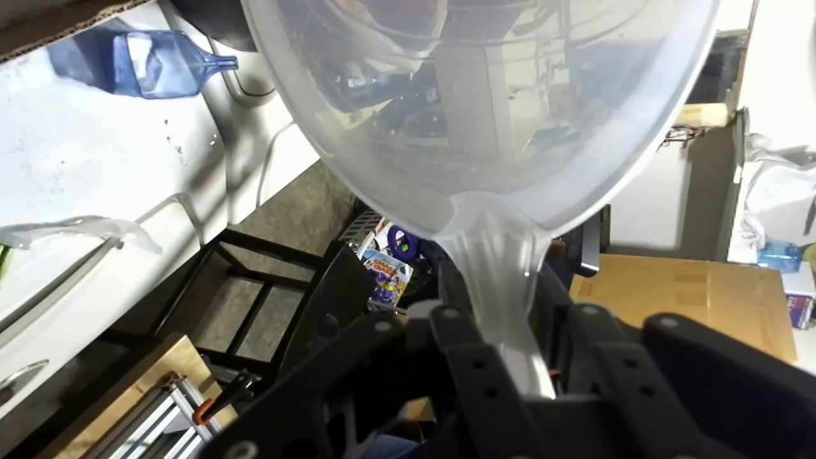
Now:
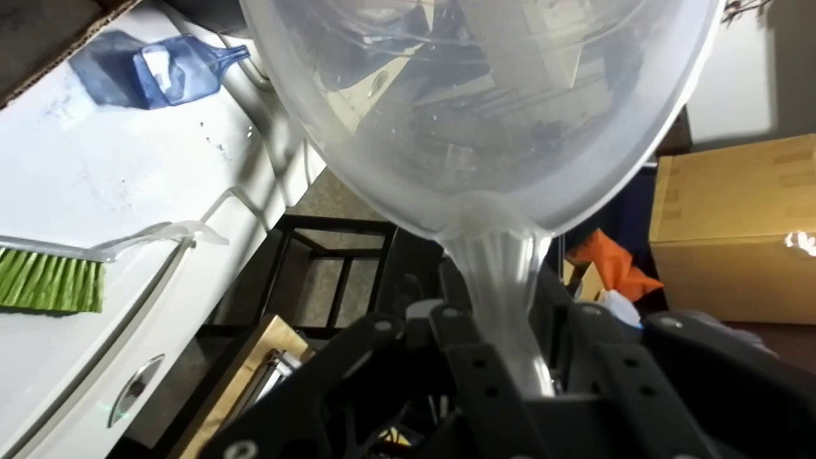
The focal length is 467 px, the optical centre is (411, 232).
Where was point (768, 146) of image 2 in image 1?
[672, 263]
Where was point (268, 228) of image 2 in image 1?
[203, 242]
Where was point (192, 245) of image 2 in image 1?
[118, 246]
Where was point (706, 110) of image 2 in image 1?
[626, 218]
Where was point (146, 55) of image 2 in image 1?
[130, 40]
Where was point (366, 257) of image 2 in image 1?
[285, 285]
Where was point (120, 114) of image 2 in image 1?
[80, 91]
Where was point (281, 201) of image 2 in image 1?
[225, 216]
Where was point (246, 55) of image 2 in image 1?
[233, 66]
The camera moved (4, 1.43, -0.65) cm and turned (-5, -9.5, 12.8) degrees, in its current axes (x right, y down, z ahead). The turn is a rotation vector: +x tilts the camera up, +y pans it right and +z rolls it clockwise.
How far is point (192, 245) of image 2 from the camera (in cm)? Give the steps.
In image 1: (118, 246)
Lens distortion: small
With the camera's turn undone = (118, 246) rotated by (5, 9.5, -12.8) degrees = (222, 257)
Disparity in x = 222 − 192 = 30 px
Pixels from centre = 222 − 411 = -189 px
Depth = (focal length × move right − pixels from centre × move ahead) ÷ disparity = (467 × 4 − (-189) × (-0.65)) ÷ 30 = (1868 − 122.85) ÷ 30 = 1745.15 ÷ 30 = 58.2 cm
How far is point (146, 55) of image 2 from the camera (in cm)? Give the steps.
In image 1: (130, 40)
Lens distortion: small
With the camera's turn undone = (130, 40) rotated by (5, 9.5, -12.8) degrees = (182, 66)
Disparity in x = 182 − 146 = 36 px
Pixels from centre = 182 − 411 = -229 px
Depth = (focal length × move right − pixels from centre × move ahead) ÷ disparity = (467 × 4 − (-229) × (-0.65)) ÷ 36 = (1868 − 148.85) ÷ 36 = 1719.15 ÷ 36 = 47.8 cm
